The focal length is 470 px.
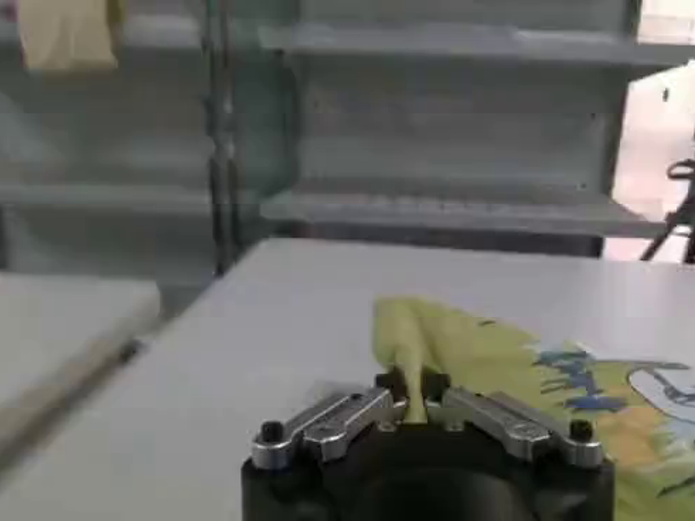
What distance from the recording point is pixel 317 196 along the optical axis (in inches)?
45.94

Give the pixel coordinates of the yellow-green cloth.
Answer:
(524, 390)

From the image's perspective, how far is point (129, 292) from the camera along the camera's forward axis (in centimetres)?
43.0

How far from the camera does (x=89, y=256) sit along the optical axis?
1.551m

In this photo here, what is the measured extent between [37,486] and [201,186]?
106.3 centimetres

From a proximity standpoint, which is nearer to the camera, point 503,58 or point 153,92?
point 503,58

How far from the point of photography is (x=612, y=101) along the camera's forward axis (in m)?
1.244

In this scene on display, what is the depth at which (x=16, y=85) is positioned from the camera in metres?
1.449

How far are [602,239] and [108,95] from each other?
4.935ft

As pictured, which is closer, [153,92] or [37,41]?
[37,41]

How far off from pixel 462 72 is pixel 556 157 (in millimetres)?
364

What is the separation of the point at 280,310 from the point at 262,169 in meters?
0.775

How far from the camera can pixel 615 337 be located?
1.199 feet

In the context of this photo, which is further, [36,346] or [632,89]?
[632,89]

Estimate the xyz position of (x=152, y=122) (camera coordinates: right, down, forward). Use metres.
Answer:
(-0.578, -0.411, 1.441)

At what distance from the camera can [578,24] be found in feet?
4.076

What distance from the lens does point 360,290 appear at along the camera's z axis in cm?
45.4

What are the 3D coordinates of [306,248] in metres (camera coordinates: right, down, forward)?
(-0.049, -0.014, 0.577)
